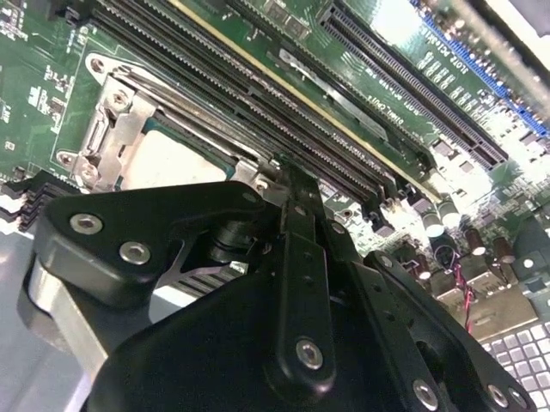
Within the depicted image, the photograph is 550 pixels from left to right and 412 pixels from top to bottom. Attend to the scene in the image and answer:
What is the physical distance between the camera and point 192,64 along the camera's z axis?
12.9cm

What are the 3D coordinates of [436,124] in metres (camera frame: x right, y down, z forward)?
(0.060, -0.030, 0.125)

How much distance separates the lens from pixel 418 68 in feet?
0.400

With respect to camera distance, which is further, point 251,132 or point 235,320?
point 251,132

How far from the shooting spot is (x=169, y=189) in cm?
9.5

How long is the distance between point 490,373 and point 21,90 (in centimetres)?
19.5

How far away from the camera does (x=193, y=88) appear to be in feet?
0.439

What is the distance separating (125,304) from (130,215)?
2.1cm

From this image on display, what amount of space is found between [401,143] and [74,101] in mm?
138

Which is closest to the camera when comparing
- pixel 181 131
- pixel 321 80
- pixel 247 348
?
pixel 247 348

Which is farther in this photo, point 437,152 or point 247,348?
point 437,152

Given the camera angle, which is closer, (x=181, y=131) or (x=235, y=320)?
(x=235, y=320)

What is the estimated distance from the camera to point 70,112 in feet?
0.490

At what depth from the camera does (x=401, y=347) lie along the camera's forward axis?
0.242ft

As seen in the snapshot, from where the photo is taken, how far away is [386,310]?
0.084 m

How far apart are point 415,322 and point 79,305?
8.7 centimetres

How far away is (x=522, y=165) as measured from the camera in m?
0.143

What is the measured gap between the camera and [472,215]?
0.164m

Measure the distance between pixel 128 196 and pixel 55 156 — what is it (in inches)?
4.40

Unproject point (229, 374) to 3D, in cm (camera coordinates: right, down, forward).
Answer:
(-0.8, 3.0, 5.9)

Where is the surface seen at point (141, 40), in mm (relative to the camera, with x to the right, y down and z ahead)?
(-48, -60, 123)

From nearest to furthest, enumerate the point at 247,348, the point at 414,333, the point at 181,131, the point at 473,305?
the point at 247,348
the point at 414,333
the point at 181,131
the point at 473,305

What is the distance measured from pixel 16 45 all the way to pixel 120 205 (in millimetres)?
104
